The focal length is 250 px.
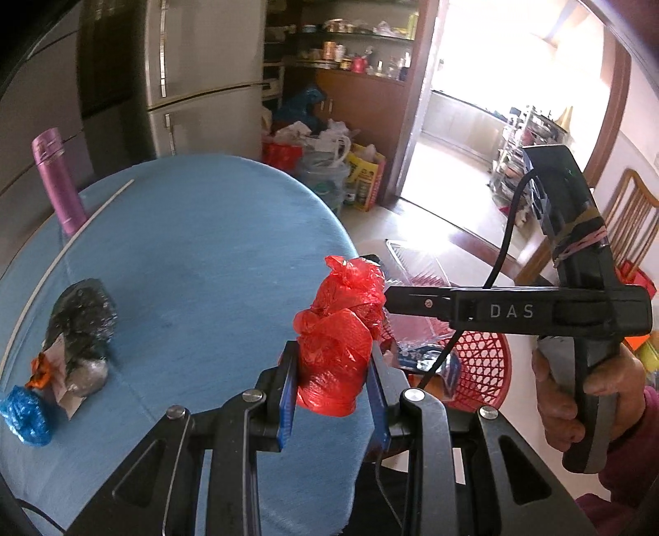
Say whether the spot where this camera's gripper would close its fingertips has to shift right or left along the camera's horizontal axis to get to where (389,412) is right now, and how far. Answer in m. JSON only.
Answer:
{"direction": "right", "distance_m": 0.019}

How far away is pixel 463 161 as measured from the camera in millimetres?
2560

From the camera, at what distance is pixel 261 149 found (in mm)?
1035

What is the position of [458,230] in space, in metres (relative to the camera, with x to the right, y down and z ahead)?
(0.827, -0.338, 1.451)

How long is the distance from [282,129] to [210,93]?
47.9 centimetres

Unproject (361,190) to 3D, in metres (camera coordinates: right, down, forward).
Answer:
(0.172, -0.510, 1.322)

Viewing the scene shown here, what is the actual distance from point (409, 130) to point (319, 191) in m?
0.686

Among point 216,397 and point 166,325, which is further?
point 166,325

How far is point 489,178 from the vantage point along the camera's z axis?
7.632 ft

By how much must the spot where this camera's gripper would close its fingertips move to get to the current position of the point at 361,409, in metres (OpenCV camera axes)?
(0.028, 0.074, 0.067)

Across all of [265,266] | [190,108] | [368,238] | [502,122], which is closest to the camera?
[265,266]

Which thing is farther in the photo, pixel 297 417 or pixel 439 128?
pixel 439 128

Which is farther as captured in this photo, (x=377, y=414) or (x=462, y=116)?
(x=462, y=116)

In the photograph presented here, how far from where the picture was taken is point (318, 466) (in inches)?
6.37

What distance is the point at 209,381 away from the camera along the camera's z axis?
0.641ft

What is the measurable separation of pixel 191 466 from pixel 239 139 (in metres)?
1.122

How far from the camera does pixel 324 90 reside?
116.5cm

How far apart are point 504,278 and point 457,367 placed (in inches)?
45.12

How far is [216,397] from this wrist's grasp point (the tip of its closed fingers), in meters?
0.130

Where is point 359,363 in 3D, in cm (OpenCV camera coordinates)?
(1.2, 3.4, 10.2)

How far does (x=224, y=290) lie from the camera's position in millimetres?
261

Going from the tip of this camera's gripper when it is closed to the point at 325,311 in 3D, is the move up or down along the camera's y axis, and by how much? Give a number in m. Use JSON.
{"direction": "up", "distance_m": 0.022}

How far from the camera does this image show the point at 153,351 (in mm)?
202

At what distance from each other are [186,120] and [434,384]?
1.013 meters

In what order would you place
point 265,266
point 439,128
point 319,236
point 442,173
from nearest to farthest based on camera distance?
point 265,266 → point 319,236 → point 442,173 → point 439,128

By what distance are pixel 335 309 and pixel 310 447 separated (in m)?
0.132

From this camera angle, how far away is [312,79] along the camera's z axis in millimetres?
1144
